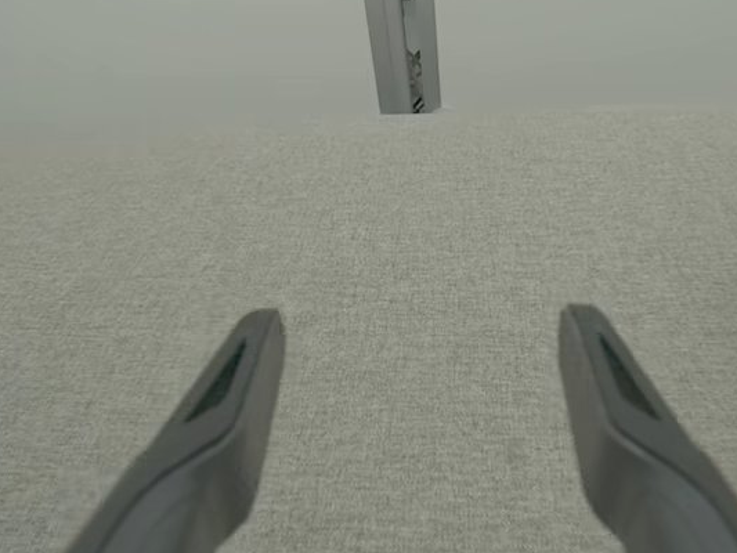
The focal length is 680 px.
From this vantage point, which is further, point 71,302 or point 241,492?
point 71,302

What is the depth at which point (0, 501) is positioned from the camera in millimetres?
205

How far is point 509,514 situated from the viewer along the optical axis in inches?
7.07

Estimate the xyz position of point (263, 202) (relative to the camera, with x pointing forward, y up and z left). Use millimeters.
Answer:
(327, 35, 50)

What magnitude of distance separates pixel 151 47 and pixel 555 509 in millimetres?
665

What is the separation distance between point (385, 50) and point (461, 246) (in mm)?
468

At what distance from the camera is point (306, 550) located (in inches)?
7.08

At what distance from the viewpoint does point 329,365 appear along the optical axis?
230mm

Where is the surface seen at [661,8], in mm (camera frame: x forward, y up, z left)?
(627, 254, -277)

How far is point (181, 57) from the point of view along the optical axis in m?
0.712

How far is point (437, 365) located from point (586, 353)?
0.422ft

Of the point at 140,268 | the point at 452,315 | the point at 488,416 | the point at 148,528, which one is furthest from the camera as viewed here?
the point at 140,268

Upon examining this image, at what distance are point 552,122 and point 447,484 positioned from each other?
0.264 meters

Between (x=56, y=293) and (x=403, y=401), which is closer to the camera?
(x=403, y=401)

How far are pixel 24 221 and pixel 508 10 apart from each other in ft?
1.609

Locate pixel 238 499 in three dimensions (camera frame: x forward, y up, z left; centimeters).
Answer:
(8.4, -2.7, 1.6)

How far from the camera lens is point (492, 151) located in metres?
0.356

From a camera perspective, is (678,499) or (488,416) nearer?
(678,499)

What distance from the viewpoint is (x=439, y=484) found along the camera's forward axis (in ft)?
0.619

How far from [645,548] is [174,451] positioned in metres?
0.055

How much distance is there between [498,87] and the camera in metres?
0.700

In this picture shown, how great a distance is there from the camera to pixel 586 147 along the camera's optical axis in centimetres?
35.2

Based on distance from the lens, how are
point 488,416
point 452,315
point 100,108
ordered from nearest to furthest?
1. point 488,416
2. point 452,315
3. point 100,108
